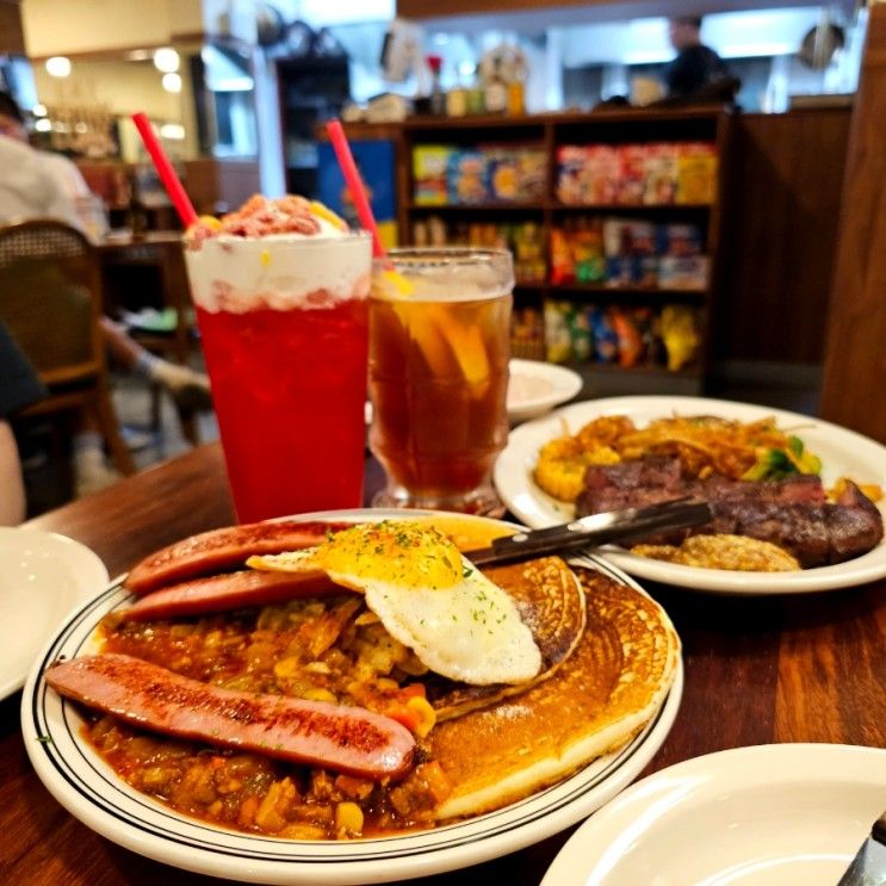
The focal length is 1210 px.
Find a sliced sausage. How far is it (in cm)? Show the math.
Location: (239, 714)
Opposite edges: (45, 671), (410, 757)
Apparent size = sqrt((410 - 45)^2 + (757 - 671)^2) = 375 px
True size: about 13.5 cm
Distance = focal length * true size / apparent size = 1210 * 13.5 / 375 = 43.6 cm
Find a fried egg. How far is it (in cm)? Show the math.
Location: (426, 599)
Opposite edges: (249, 558), (540, 665)
Apparent size = sqrt((540 - 249)^2 + (665 - 558)^2) = 310 px
True size: about 11.9 cm
Distance = focal length * true size / apparent size = 1210 * 11.9 / 310 = 46.4 cm
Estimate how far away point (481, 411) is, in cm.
67.3
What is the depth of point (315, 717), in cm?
43.5
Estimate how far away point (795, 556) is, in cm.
58.0
